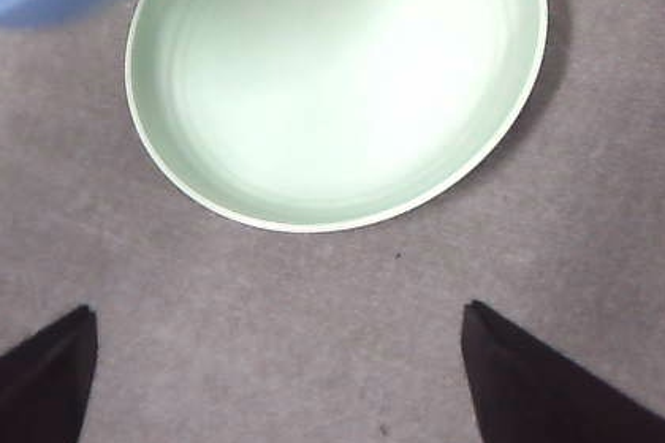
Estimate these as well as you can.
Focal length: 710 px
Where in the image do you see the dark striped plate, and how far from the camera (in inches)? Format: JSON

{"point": null, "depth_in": null}

Which way to the green plate seen at column 338, row 40 from the tool tip, left or right? Format: JSON

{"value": "right"}

